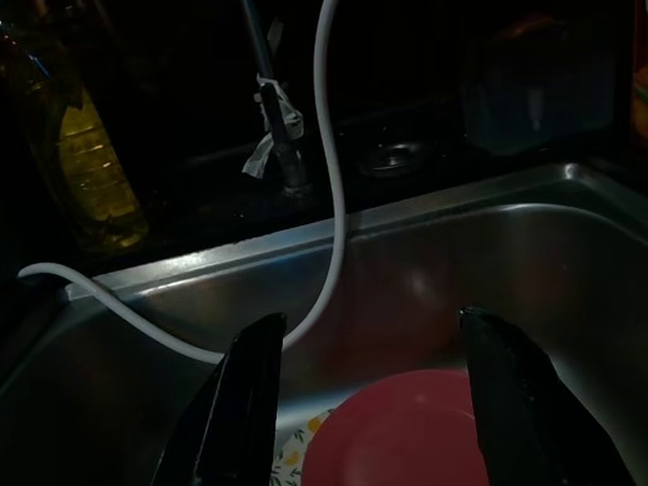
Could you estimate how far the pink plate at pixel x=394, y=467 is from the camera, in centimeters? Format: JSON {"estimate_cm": 47.0}
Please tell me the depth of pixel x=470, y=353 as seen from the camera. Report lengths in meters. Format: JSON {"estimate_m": 0.107}
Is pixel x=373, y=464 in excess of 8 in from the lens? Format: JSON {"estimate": true}
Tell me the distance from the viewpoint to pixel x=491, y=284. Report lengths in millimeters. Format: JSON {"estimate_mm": 496}
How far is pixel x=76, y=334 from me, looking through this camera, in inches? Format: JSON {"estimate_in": 18.4}
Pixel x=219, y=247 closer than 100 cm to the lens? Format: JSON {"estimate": true}
